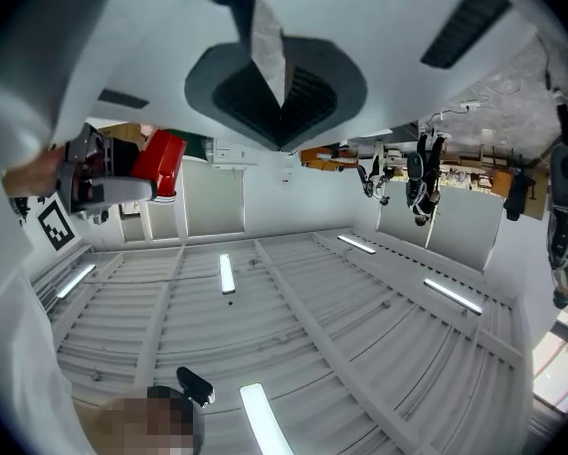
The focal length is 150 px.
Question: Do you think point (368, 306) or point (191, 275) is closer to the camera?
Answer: Point (368, 306)

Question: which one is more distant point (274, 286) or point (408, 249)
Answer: Point (408, 249)

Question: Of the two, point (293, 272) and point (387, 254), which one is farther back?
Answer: Point (387, 254)

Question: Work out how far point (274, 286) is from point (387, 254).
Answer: Approximately 3.47 m

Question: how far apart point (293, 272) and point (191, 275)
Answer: Approximately 2.10 m

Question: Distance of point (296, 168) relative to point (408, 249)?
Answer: Approximately 4.11 m

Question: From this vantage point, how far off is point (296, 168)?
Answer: Approximately 4.19 m

